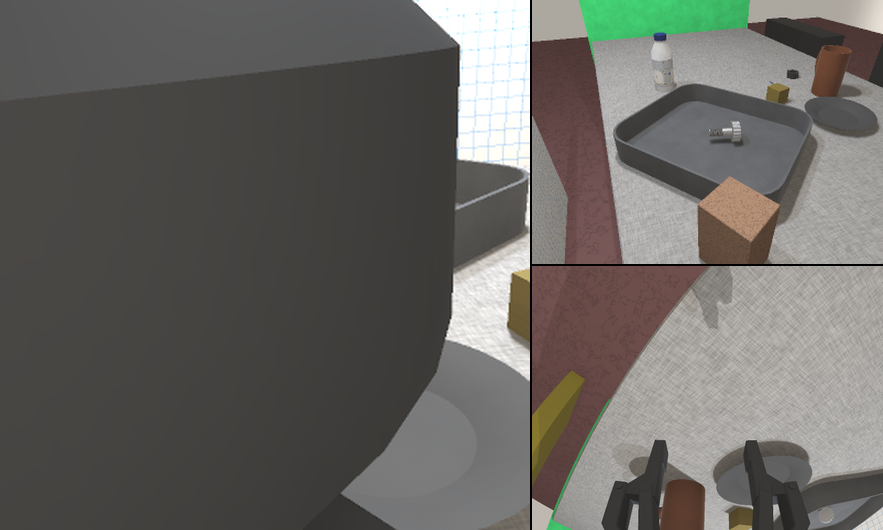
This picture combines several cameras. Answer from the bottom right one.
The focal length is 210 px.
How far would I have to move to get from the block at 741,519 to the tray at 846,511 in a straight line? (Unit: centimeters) about 33.3 cm
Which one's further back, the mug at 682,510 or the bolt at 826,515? the bolt
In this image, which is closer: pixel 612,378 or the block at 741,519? the block at 741,519
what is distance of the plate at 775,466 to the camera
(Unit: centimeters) about 28.3 cm
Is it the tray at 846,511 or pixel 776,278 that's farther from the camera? the tray at 846,511
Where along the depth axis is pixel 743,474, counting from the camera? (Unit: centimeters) about 29.4 cm
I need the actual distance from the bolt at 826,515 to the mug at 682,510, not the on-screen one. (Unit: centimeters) about 34.1 cm
